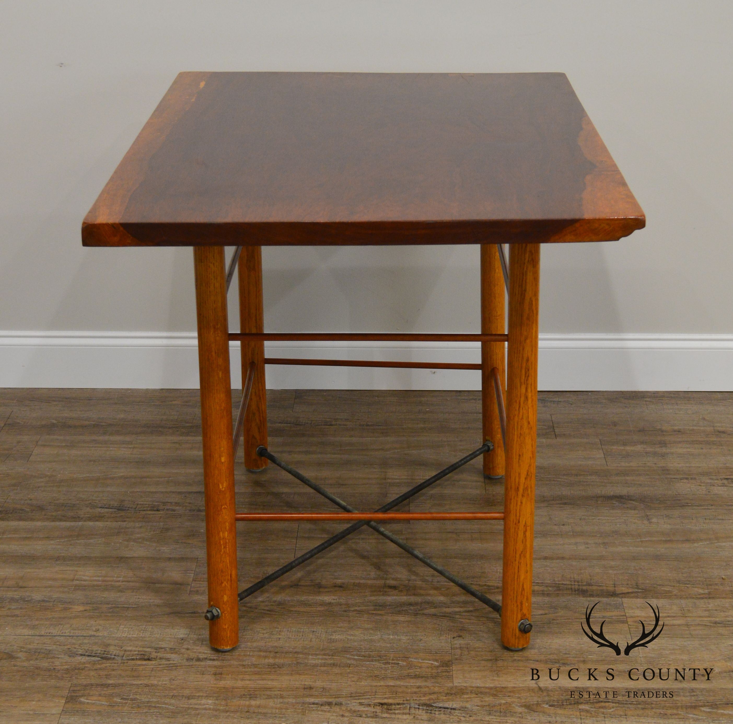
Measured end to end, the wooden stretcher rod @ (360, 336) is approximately 47 centimeters.
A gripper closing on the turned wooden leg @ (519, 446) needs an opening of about 4 centimeters.
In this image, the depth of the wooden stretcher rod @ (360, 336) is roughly 220 centimeters.
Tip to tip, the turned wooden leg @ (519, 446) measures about 68 centimeters.
